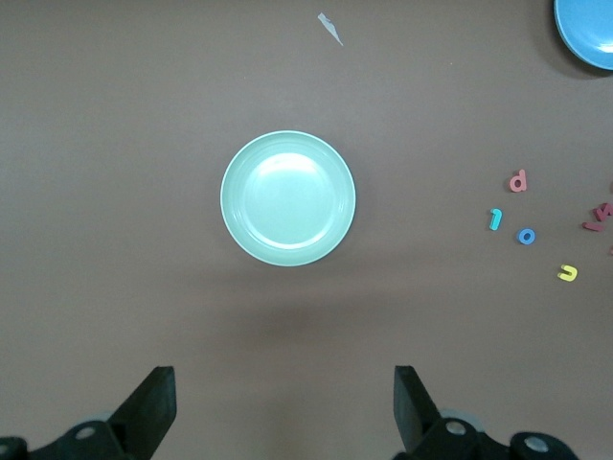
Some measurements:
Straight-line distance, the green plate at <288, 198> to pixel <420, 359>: 338mm.
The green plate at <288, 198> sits 562mm from the camera.
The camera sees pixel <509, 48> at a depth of 540mm.
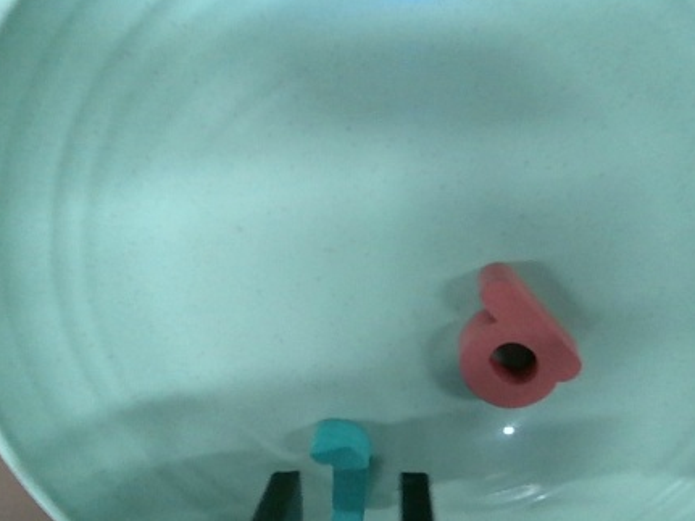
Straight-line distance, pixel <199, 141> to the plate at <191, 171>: 7mm.
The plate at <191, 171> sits 136mm from the camera.
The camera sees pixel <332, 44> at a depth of 123mm.
